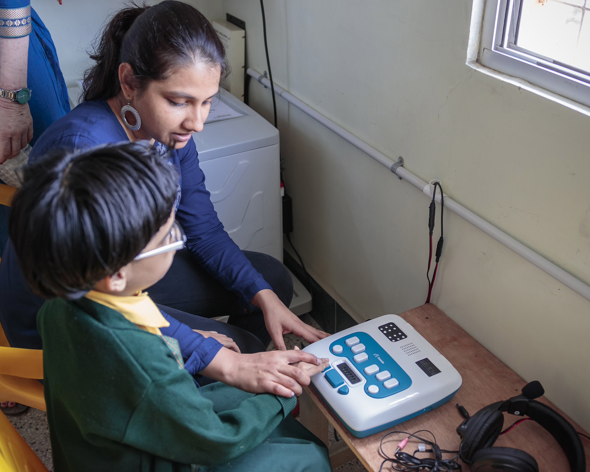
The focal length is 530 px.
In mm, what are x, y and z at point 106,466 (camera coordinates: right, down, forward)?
(-281, 343, 783)

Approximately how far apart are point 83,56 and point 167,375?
60.7 inches

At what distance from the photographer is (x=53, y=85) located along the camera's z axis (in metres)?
1.38

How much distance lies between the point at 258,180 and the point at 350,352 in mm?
746

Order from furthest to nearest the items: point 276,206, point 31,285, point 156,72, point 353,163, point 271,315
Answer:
point 276,206 > point 353,163 > point 271,315 > point 156,72 > point 31,285

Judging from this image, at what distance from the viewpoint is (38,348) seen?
1.09m

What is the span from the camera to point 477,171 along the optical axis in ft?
3.37

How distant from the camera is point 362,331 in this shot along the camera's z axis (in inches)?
42.7

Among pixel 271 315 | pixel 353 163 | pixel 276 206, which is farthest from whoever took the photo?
pixel 276 206

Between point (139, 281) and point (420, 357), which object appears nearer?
point (139, 281)

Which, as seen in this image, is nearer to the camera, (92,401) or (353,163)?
(92,401)

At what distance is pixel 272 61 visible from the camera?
5.66 ft

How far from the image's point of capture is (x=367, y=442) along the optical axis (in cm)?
93

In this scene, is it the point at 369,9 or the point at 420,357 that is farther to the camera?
the point at 369,9

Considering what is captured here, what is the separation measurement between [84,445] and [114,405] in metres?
0.14

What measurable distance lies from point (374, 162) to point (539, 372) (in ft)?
2.02

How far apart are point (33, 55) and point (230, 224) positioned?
70 cm

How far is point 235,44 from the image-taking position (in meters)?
1.86

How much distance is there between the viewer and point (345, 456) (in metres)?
1.36

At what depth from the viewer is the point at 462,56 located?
38.9 inches

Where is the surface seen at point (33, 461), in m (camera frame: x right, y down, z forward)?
(-0.45, 0.39, 0.90)

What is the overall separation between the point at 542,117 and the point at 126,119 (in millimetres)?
768

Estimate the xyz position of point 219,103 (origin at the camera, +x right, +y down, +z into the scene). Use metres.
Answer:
(-0.26, -0.46, 1.80)
